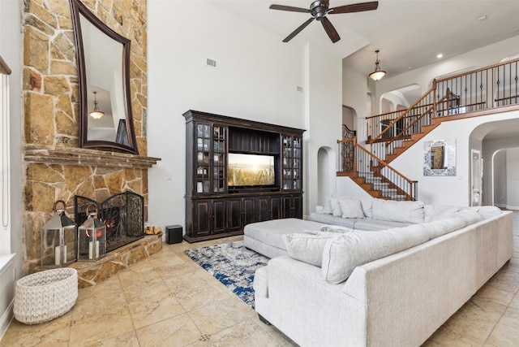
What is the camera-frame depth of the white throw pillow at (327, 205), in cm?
516.8
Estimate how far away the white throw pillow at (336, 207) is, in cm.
498.4
